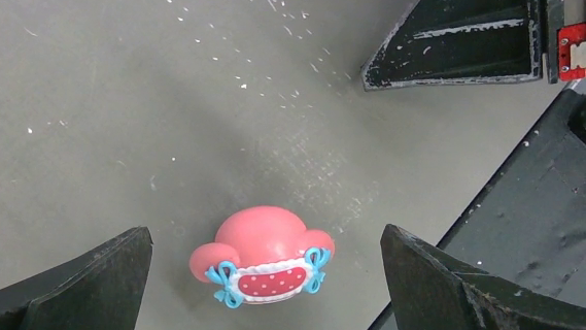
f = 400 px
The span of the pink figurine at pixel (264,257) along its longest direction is 58 mm.
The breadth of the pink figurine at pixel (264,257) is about 38 mm.
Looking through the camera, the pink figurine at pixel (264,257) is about 149 mm away.
